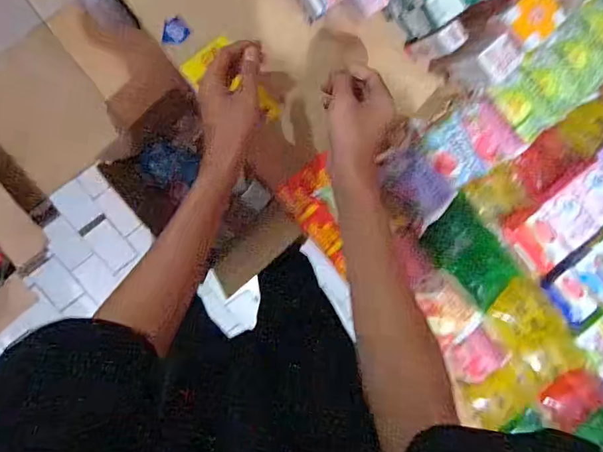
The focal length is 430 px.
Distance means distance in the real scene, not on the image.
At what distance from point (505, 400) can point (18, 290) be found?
3.697 ft

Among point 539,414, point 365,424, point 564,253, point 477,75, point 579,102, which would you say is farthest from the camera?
point 539,414

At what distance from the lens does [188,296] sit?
41.7 cm

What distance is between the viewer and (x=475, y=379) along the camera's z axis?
621 millimetres

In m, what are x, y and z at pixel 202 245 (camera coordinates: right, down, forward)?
(-0.098, 0.016, 0.424)

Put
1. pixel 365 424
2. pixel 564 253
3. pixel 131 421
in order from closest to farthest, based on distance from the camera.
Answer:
1. pixel 131 421
2. pixel 365 424
3. pixel 564 253

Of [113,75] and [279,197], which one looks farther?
[113,75]

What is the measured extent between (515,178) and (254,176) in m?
0.343

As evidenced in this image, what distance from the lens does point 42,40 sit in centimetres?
119.1

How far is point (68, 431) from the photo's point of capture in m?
0.350

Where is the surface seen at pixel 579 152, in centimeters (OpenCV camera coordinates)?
(35.9, -9.9, 56.5)

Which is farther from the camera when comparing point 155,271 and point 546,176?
point 546,176

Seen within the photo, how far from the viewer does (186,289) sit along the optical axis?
417mm

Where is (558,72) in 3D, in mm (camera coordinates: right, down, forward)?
(313, -191, 521)

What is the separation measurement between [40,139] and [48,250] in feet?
1.089

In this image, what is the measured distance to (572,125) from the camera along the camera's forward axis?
564mm

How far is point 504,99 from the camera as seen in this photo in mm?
527

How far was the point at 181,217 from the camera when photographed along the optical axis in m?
0.424

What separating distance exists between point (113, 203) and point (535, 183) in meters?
1.149

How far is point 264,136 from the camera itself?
53.9 centimetres

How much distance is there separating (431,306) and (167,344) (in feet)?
1.107

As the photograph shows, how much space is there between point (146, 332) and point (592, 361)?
605 millimetres

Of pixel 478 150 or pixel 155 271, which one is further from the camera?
pixel 478 150
